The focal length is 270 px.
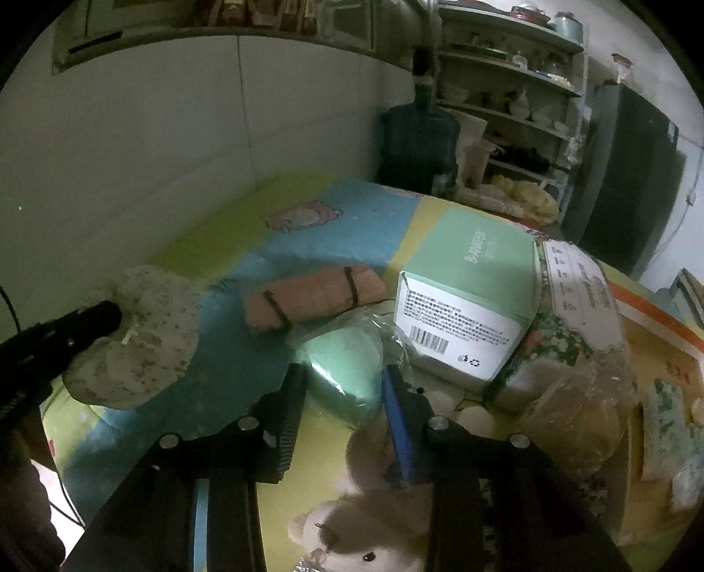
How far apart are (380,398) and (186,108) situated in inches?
14.16

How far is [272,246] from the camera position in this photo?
0.842 feet

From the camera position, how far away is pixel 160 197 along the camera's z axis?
0.244m

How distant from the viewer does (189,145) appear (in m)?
0.252

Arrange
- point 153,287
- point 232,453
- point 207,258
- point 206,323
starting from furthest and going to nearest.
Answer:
point 207,258, point 206,323, point 153,287, point 232,453

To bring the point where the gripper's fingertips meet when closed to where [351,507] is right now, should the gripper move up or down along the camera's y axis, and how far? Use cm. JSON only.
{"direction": "down", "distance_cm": 4.2}

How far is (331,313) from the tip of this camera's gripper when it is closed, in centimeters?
5.5

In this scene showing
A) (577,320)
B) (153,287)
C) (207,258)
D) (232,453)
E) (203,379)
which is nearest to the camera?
(232,453)

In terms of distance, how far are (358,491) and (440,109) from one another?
38.27 inches

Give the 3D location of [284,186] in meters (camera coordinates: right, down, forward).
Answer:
(-0.095, -0.173, 0.379)

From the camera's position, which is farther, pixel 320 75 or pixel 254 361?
pixel 320 75

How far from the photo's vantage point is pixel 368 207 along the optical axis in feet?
1.027

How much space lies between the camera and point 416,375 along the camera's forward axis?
15.2 centimetres

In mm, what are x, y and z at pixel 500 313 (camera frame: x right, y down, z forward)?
(66, 5, 102)

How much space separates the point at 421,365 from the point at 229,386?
11.6 centimetres

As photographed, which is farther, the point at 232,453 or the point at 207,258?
the point at 207,258

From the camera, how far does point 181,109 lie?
21.5 centimetres

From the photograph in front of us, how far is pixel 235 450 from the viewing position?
63mm

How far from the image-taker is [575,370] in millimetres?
84

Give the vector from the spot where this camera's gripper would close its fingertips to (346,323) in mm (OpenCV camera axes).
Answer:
(-1, -25, 4)

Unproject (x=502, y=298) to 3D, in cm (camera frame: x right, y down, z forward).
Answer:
(6.8, -0.1, 10.5)

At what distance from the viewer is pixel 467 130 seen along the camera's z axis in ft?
3.029

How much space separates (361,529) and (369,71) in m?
0.903

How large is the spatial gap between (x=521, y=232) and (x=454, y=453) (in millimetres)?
148

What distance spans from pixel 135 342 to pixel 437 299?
0.145 metres

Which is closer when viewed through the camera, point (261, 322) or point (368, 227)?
point (261, 322)

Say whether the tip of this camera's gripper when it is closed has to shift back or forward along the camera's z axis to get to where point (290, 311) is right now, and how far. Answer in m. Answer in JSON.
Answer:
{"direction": "forward", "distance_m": 0.038}
